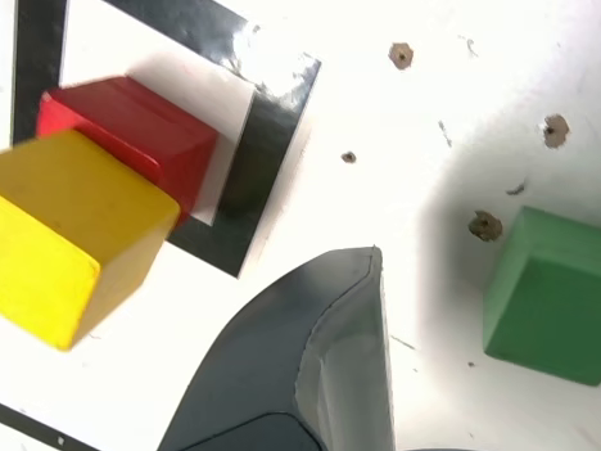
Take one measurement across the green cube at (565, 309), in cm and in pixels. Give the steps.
Actual size ≈ 5.4 cm
Endpoints: (546, 372), (591, 224)
Apparent size = √((591 − 546)² + (372 − 224)²) = 155 px
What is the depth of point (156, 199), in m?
0.153
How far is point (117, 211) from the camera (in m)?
0.140
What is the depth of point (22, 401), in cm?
29.8
